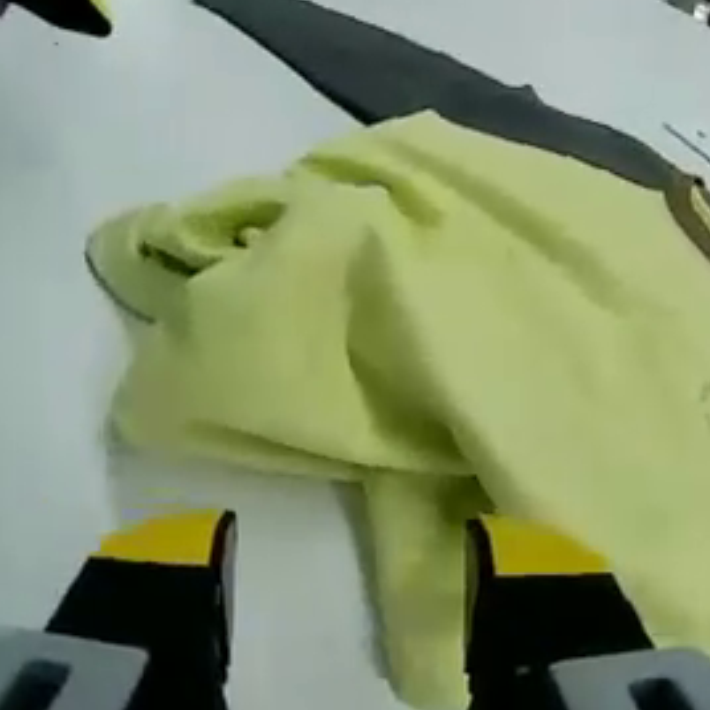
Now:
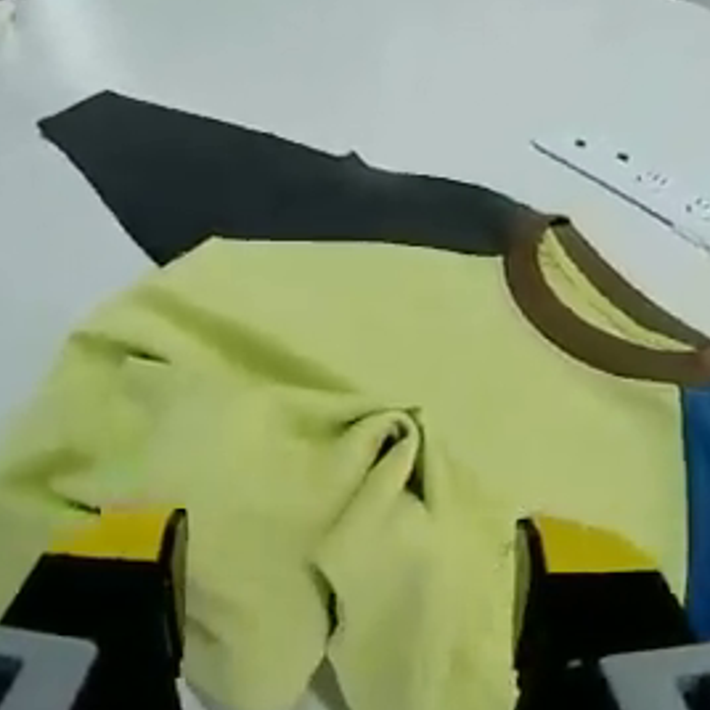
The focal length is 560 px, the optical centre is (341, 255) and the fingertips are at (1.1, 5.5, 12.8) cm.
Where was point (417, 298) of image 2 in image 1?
[607, 202]
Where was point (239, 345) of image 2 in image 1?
[476, 196]
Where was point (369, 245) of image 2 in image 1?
[560, 156]
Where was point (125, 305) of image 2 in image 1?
[365, 143]
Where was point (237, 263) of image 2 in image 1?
[454, 137]
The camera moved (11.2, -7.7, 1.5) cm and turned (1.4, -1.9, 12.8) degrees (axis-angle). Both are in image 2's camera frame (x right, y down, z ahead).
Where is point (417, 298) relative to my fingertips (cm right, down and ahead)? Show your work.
Same point in image 1: (607, 202)
Lens distortion: too large to triangulate
Depth by eye ≈ 26.9 cm
Right of the camera = (x - centre x) · depth / focal length = (417 - 341) · 26.9 / 560 = 3.7 cm
Down from the camera = (y - centre y) · depth / focal length = (298 - 255) · 26.9 / 560 = 2.1 cm
From the fingertips = (right, down, depth) - fingertips = (3.7, 2.1, 26.9) - (1.1, 5.5, 12.8) = (2.6, -3.4, 14.1) cm
Between the fingers? no
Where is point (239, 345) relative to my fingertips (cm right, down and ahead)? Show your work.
Same point in image 1: (476, 196)
Lens distortion: small
Corrected for the turn = (476, 196) rotated by (-1.4, 1.9, -12.8) degrees = (480, 179)
Disparity in x = 480 - 239 = 241 px
Pixels from centre = 480 - 341 = 139 px
Depth = (focal length · move right - pixels from centre · move ahead) / disparity = (560 · 11.2 - 139 · 1.5) / 241 = (6272 - 208.5) / 241 = 6063.5 / 241 = 25.2 cm
Right of the camera = (x - centre x) · depth / focal length = (239 - 341) · 25.2 / 560 = -4.6 cm
Down from the camera = (y - centre y) · depth / focal length = (345 - 255) · 25.2 / 560 = 4.0 cm
From the fingertips = (right, down, depth) - fingertips = (-4.6, 4.0, 25.2) - (1.1, 5.5, 12.8) = (-5.7, -1.5, 12.4) cm
Between the fingers? no
